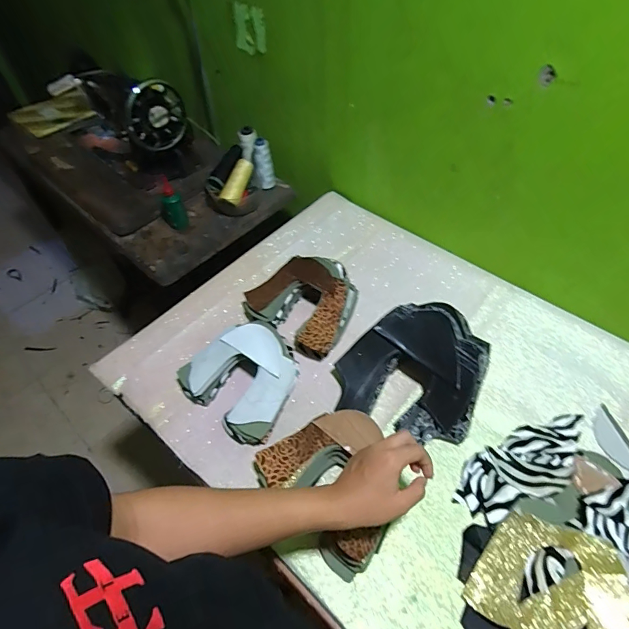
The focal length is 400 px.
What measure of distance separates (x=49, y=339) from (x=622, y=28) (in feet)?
6.152

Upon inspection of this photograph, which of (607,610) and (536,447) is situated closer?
(607,610)

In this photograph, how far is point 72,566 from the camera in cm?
17.7

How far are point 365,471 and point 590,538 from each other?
0.935 feet

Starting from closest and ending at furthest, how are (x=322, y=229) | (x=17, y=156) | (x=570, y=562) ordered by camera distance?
(x=570, y=562)
(x=322, y=229)
(x=17, y=156)

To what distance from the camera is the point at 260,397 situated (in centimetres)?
57.4

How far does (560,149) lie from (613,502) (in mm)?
462

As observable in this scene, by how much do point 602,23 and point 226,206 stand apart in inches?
27.02

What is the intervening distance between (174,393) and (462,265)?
1.861 ft

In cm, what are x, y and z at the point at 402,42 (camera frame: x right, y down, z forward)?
(12.7, -39.5, 58.3)

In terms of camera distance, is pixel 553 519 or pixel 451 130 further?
pixel 451 130

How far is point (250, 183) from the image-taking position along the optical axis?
0.896 meters

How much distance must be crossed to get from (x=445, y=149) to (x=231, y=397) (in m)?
0.528

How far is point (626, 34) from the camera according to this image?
43.1cm

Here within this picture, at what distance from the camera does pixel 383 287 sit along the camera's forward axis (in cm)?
75.3

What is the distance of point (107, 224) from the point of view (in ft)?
2.829

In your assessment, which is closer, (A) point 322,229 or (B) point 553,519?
(B) point 553,519

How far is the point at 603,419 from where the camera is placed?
0.575 m

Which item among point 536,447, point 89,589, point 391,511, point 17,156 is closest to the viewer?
point 89,589

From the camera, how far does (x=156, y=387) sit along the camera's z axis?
640 millimetres

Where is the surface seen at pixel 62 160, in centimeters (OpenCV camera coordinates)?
(-60.1, -36.7, 95.8)

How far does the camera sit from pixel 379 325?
604 millimetres

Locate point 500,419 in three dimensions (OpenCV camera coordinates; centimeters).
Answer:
(26.9, 15.1, 57.9)
